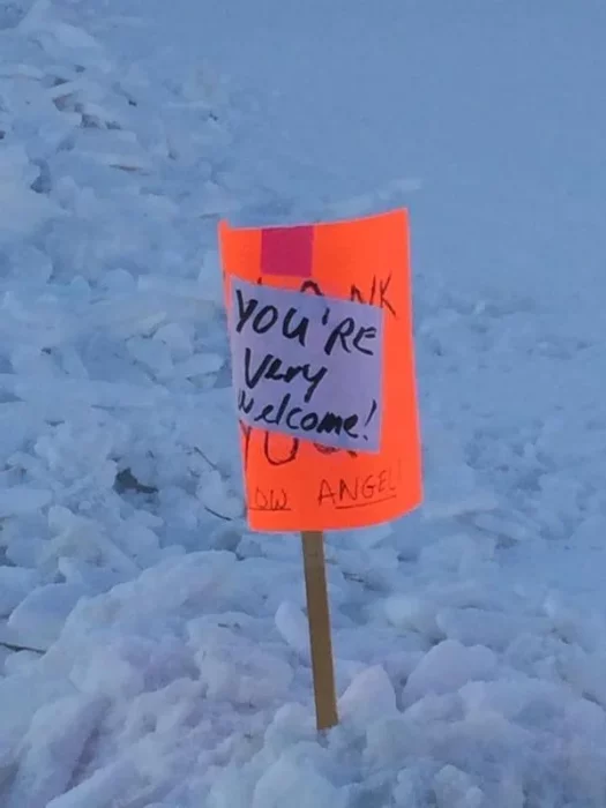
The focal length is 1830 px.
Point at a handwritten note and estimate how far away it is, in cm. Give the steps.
Pixel: (323, 372)
Endpoints: (314, 224), (335, 529)
Span in pixels = √((335 − 314)² + (529 − 224)²) = 306 px
True span ≈ 27.1 cm
Depth = focal length × true span ÷ span in pixels = 1830 × 27.1 ÷ 306 = 162.1 cm
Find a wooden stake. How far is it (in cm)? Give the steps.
Pixel: (320, 630)
Endpoints: (311, 531), (327, 727)
Span in pixels = √((327 − 311)² + (727 − 531)²) = 197 px
True span ≈ 18.1 cm
Depth = focal length × true span ÷ span in pixels = 1830 × 18.1 ÷ 197 = 168.1 cm
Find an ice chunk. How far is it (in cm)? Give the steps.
Pixel: (449, 670)
Endpoints: (404, 688), (493, 653)
Span in pixels = √((493 − 404)² + (688 − 653)²) = 96 px
True span ≈ 10.0 cm
Depth = focal length × true span ÷ span in pixels = 1830 × 10.0 ÷ 96 = 190.6 cm
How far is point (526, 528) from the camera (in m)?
2.55
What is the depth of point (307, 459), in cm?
163.4
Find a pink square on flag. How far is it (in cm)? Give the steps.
Pixel: (287, 251)
Endpoints: (261, 259), (313, 244)
Span in pixels = √((313 − 261)² + (259 − 244)²) = 54 px
True span ≈ 4.7 cm
Depth = focal length × true span ÷ span in pixels = 1830 × 4.7 ÷ 54 = 159.3 cm
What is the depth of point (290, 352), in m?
1.61
